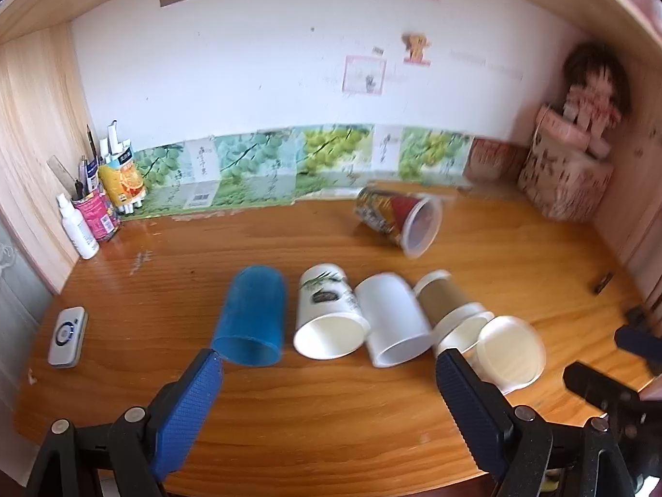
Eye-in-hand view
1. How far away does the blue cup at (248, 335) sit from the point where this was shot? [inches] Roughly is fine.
11 in
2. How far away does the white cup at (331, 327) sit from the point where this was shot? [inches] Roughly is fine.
11 in
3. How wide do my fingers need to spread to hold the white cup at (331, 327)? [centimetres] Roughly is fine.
6 cm
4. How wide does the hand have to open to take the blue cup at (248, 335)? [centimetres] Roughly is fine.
7 cm
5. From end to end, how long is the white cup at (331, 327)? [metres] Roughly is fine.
0.10 m
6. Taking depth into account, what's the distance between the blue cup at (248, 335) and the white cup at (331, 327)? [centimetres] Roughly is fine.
8 cm
